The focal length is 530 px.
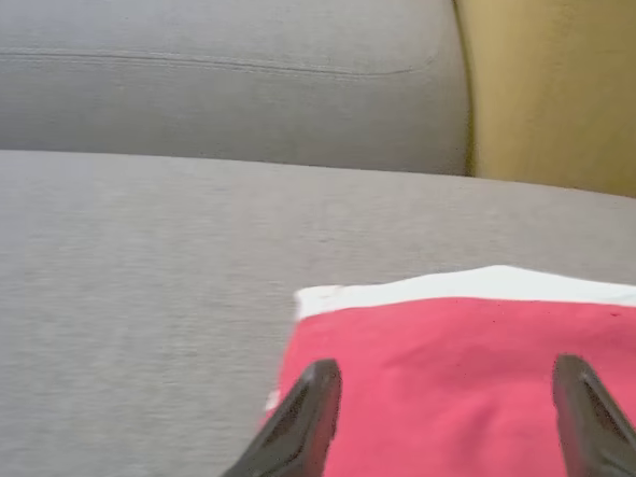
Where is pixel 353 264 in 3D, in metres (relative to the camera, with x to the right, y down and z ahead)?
(0.017, 0.012, 0.255)

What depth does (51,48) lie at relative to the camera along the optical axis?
1.556ft

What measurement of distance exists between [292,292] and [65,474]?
0.107 metres

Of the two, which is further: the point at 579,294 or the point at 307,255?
the point at 307,255

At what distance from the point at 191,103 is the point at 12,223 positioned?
0.212 metres

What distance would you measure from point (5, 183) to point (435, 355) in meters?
0.232

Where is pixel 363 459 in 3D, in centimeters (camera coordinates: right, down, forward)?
(1.5, 7.9, 18.3)

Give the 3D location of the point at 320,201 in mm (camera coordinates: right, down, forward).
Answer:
(2, -19, 297)

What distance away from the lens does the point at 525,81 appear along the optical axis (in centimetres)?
40.5

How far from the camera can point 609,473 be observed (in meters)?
0.068

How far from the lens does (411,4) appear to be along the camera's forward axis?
548mm

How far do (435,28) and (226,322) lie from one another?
0.409 m

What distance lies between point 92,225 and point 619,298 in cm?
24.9

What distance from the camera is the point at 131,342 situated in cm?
22.1

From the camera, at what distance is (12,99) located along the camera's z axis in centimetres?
47.4

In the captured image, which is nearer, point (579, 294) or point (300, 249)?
point (579, 294)

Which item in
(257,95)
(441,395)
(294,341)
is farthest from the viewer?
(257,95)

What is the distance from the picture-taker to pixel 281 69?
461 mm

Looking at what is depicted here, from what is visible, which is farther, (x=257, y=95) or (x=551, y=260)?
(x=257, y=95)

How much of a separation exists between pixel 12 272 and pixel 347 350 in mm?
145

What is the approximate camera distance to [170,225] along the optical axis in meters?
0.278

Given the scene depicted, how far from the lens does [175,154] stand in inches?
18.69

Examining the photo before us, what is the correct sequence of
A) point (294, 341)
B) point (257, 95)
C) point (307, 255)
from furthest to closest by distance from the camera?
point (257, 95) → point (307, 255) → point (294, 341)
